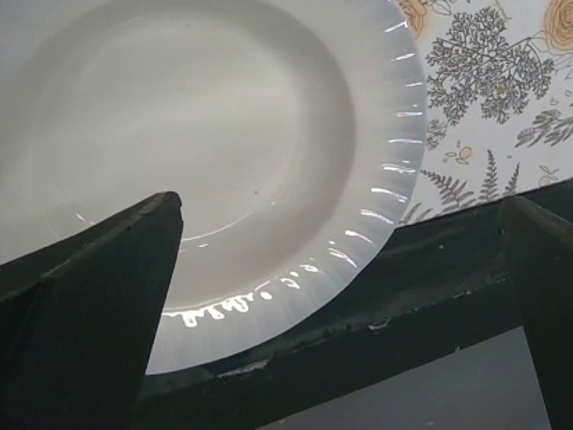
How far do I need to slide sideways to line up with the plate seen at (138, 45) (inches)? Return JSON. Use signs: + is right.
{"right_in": -2.7}
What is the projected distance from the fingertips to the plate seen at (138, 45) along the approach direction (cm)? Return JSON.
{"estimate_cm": 6.1}
